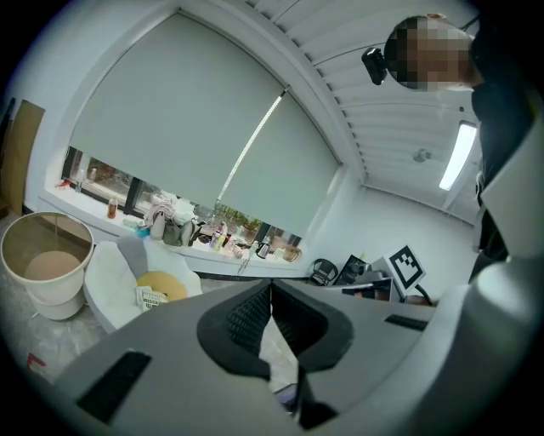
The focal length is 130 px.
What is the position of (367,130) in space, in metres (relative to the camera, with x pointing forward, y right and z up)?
(1.526, 1.528, 1.376)

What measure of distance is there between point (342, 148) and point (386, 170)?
1.12 m

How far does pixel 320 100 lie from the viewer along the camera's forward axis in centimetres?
129.5

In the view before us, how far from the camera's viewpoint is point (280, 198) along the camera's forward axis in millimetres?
1776

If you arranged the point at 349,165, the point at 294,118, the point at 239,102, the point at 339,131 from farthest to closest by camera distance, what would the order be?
the point at 349,165, the point at 339,131, the point at 294,118, the point at 239,102

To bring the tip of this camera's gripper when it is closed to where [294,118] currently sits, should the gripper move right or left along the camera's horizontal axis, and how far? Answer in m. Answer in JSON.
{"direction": "right", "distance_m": 0.300}

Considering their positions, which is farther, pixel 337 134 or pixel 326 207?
pixel 326 207

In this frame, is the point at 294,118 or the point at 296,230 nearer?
the point at 294,118

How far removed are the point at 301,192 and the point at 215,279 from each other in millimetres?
1713

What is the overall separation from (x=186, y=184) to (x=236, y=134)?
2.363ft

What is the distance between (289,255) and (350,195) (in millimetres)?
1862

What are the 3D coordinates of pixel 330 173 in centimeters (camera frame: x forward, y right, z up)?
(220.3, 109.5, 81.9)

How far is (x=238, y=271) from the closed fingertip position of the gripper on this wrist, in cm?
163.8

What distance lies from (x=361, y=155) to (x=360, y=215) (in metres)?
1.28

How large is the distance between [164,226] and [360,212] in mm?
3392

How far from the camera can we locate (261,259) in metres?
1.77

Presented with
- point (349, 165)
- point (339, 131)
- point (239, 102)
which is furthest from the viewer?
point (349, 165)

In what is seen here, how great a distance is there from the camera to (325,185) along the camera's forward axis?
2231mm

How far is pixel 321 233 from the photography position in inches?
92.43

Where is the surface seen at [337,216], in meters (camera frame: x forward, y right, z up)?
(2.474, 1.349, 0.011)

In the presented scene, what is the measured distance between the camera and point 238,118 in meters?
1.12

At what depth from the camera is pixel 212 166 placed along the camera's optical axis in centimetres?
117.6

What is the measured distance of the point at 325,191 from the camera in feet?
7.50

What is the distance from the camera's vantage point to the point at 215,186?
125.8 cm

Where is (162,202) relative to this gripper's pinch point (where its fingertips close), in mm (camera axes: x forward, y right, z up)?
(853, -996, 190)

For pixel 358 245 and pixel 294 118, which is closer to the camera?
pixel 294 118

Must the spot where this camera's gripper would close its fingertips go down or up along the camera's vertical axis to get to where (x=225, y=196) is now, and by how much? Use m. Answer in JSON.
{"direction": "up", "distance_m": 0.283}
